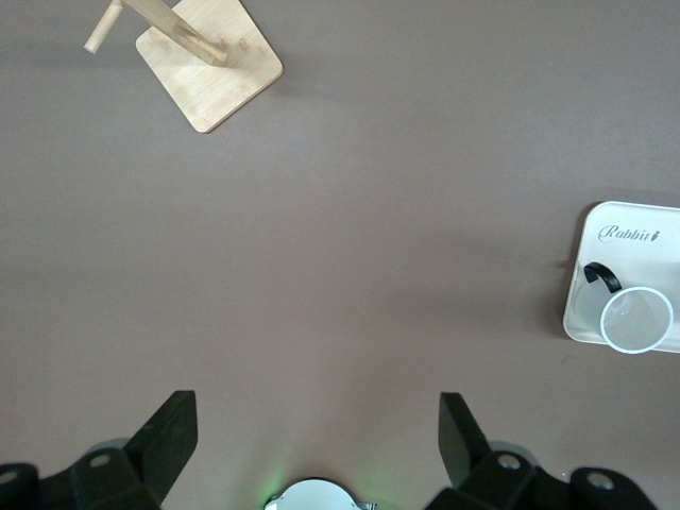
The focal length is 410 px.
Tell me if the surface at x=643, y=264 is beyond 780 mm from the camera.
Answer: no
Where in the image do you see the table, and how far from the camera (in mm)?
Answer: x=320, y=425, 707 mm
